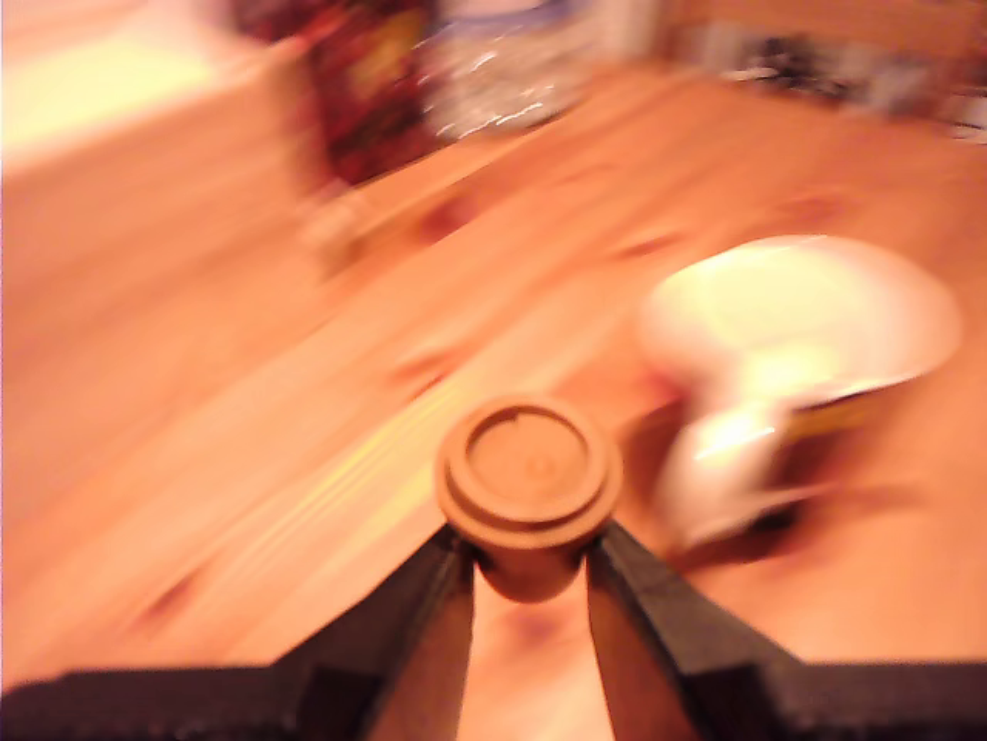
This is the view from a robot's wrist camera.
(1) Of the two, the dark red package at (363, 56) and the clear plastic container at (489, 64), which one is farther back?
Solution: Looks like the clear plastic container.
